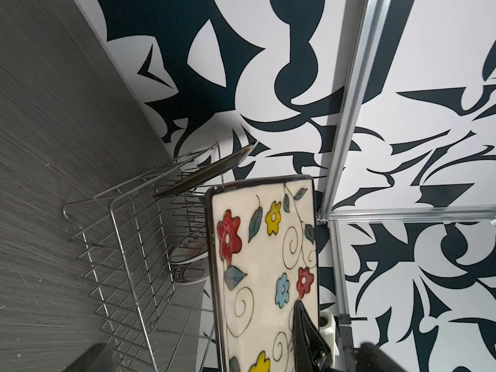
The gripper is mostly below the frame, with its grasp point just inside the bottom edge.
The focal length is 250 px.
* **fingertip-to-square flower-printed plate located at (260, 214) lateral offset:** 30 millimetres to the right
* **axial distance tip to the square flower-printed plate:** 147 millimetres
